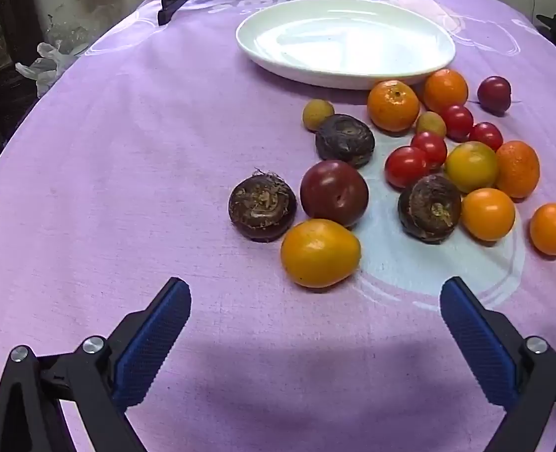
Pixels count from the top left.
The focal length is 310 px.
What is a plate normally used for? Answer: It is normally used for holding or serving food.
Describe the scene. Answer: A two-fingered gripper with blue inner pads reaches over a table covered in a light purple cloth. Small round fruit-like items in orange, red, dark brown and olive are grouped on the cloth. A white dish sits behind them.
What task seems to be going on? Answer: Picking up small fruits
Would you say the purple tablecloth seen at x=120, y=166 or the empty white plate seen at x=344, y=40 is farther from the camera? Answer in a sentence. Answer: It's the empty white plate.
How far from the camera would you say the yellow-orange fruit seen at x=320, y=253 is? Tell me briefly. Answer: 14.6 centimetres, roughly.
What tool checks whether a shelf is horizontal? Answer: A spirit level
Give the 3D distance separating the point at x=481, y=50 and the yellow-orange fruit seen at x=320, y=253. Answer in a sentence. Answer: It's about 41.0 centimetres.
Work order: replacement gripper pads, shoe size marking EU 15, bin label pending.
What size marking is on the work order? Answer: The size marking on the work order is EU 15.
